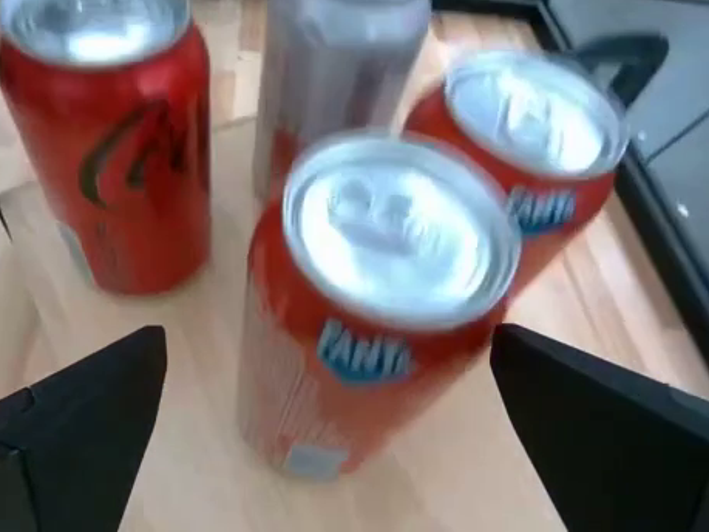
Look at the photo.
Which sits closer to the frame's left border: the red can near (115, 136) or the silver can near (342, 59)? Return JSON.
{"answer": "the red can"}
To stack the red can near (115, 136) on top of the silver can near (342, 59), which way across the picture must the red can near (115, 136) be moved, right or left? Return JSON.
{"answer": "right"}
